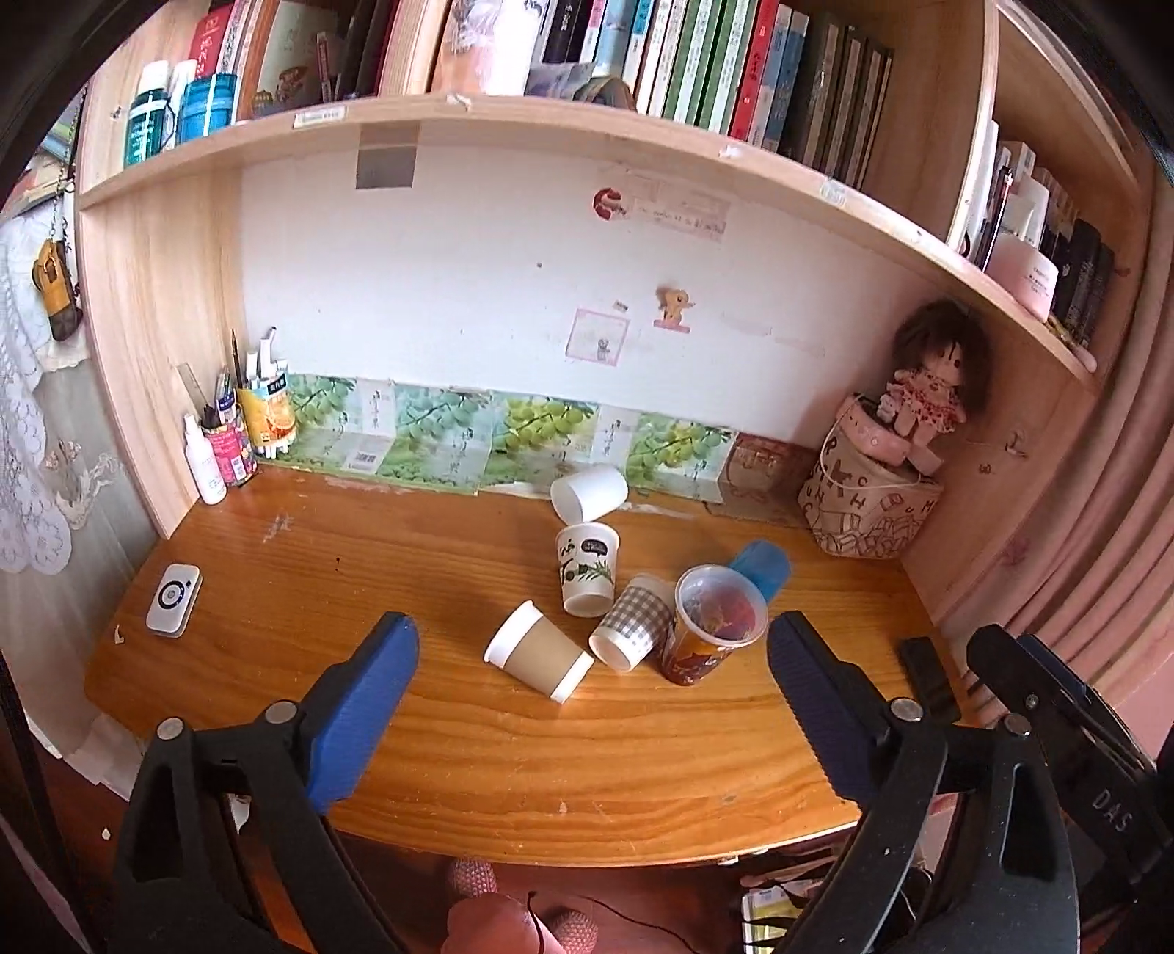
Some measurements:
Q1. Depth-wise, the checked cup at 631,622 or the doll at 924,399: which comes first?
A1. The checked cup.

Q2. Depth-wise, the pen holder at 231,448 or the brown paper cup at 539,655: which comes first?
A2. The brown paper cup.

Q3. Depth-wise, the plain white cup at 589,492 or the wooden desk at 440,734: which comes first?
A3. The wooden desk.

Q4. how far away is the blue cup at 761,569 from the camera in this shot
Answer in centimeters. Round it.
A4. Around 51 centimeters.

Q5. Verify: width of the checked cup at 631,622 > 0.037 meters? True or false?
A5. True.

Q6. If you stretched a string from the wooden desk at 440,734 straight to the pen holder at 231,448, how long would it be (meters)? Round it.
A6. Around 0.48 meters.

